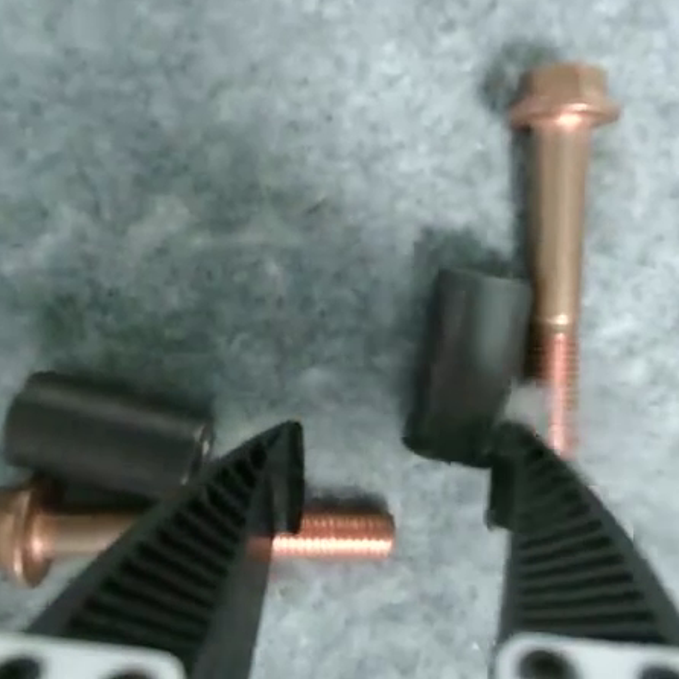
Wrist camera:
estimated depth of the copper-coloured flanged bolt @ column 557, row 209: 12.3 centimetres
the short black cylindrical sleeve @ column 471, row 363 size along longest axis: 3.4 centimetres
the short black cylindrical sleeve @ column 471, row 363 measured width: 1.8 centimetres
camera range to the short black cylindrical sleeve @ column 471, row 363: 11.9 centimetres
